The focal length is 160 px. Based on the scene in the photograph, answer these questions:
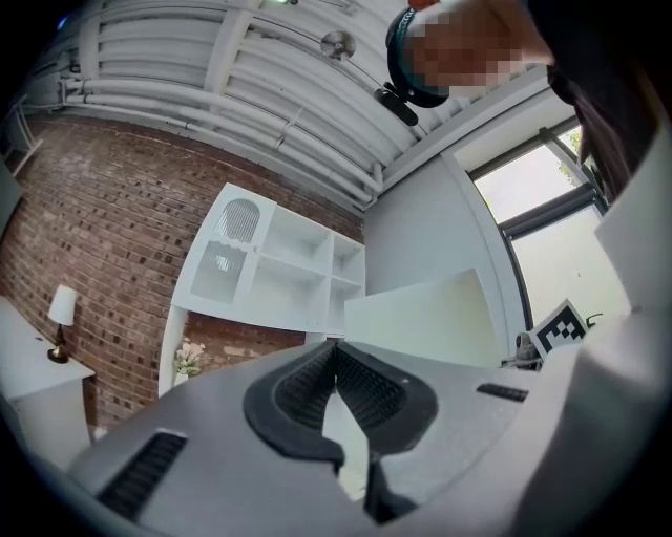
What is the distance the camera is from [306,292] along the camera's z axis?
3.479 feet

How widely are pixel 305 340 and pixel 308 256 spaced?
603mm

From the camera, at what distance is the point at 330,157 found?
3.744 ft

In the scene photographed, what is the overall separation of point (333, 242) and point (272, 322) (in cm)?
60.4

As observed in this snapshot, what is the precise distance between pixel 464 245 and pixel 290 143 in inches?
60.15

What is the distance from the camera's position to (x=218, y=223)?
0.62 meters

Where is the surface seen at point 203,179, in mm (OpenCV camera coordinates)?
(-992, -654, 886)

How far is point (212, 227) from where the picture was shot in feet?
1.97

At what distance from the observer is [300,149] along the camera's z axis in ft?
3.78

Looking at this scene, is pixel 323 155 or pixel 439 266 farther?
pixel 323 155

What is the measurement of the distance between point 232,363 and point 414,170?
2.23 metres

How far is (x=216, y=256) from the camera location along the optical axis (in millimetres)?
587

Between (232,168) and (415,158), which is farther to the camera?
(415,158)

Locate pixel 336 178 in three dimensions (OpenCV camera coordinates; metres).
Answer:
(0.003, -0.796, 1.315)

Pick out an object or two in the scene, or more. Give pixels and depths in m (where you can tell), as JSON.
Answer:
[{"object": "white cubby shelf", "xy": [282, 269], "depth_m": 0.862}, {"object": "board", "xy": [421, 321]}]

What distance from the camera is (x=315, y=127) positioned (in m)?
1.24

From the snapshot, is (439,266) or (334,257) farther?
(334,257)

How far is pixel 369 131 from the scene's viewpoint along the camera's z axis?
4.093ft
